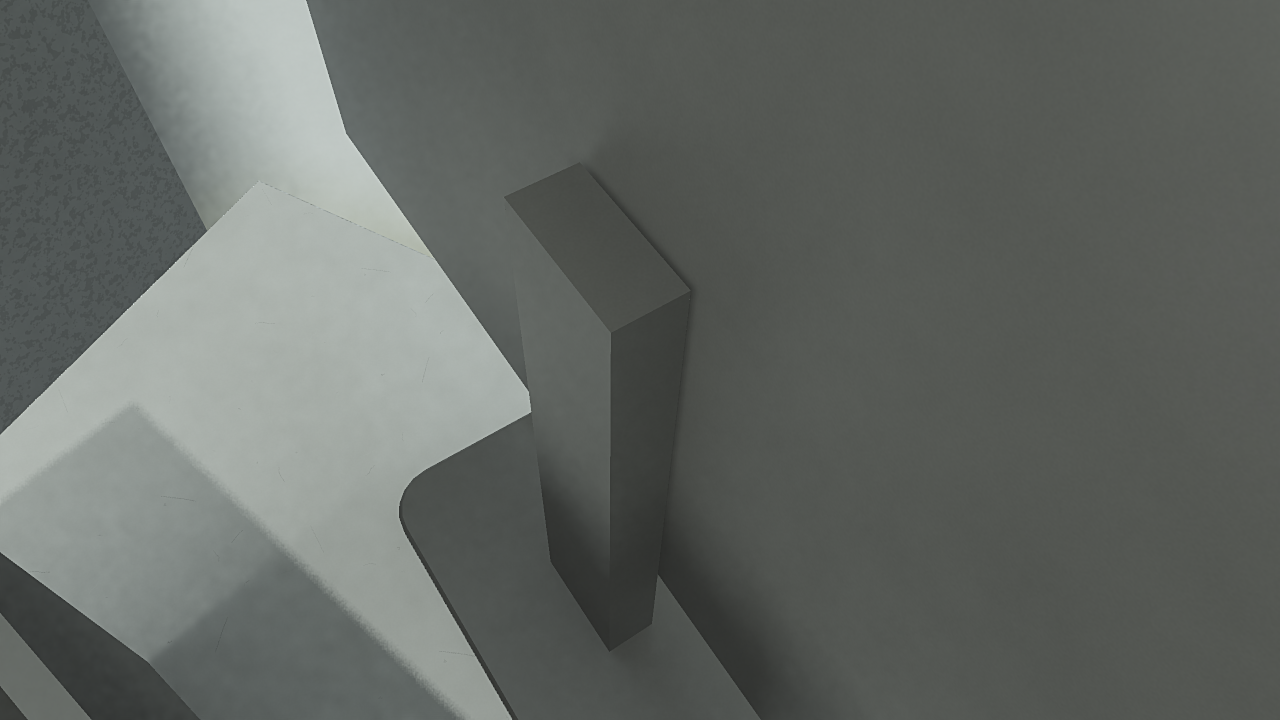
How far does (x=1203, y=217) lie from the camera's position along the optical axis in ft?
0.395

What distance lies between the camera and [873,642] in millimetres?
266

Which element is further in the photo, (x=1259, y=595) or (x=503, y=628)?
(x=503, y=628)

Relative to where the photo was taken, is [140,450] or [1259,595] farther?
[140,450]

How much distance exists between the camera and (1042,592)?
187 mm

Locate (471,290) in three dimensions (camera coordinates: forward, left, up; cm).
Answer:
(48.6, 8.4, 3.5)

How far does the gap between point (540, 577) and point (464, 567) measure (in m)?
0.039

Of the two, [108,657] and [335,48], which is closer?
[108,657]

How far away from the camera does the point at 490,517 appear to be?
1.677 ft

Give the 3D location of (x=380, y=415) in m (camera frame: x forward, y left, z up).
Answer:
(0.554, 0.147, -0.031)

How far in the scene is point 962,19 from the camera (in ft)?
0.453

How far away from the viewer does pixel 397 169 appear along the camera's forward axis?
0.502 m

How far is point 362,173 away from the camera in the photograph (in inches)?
58.20

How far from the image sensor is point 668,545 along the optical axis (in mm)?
396

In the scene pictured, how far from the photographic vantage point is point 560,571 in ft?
1.597

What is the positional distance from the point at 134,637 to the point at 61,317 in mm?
304

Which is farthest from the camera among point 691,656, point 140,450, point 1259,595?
point 140,450

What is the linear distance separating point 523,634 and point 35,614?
0.221 meters

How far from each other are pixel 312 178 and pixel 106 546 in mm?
1053

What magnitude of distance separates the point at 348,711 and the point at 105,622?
133mm

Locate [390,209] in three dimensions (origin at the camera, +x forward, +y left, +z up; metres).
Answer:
(1.440, 0.367, 0.221)

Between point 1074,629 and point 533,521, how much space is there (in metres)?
0.356

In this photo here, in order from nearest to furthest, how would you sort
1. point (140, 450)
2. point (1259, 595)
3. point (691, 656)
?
1. point (1259, 595)
2. point (691, 656)
3. point (140, 450)
